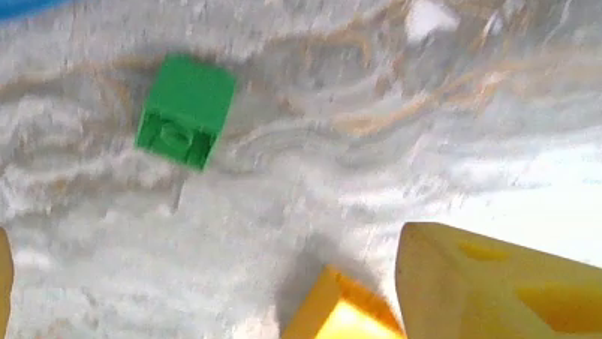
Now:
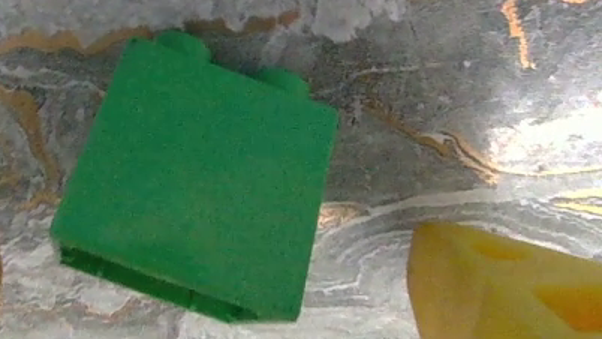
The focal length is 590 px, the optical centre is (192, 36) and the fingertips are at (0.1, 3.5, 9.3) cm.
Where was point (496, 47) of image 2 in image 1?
[297, 63]
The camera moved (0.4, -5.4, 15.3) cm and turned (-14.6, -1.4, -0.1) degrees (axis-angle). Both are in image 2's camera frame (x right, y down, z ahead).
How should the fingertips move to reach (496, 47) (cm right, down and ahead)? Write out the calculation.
Match in image 1: (297, 63)
Lens distortion: small
Corrected for the turn = (297, 63) rotated by (14.6, 1.4, 0.1) degrees = (314, -89)
Parallax in x = 314 - 496 = -182 px
Pixels from centre = 314 - 192 = 122 px
Depth = (focal length * move right - pixels from centre * move ahead) / parallax = (590 * 0.4 - 122 * 15.3) / (-182) = (236 - 1866.6) / (-182) = -1630.6 / (-182) = 9.0 cm
Right of the camera = (x - centre x) * depth / focal length = (496 - 192) * 9.0 / 590 = 4.6 cm
Down from the camera = (y - centre y) * depth / focal length = (47 - 36) * 9.0 / 590 = 0.2 cm
Offset = (right, down, depth) - fingertips = (4.6, 0.2, 9.0) - (0.1, 3.5, 9.3) = (4.5, -3.3, -0.3) cm
Between the fingers? no
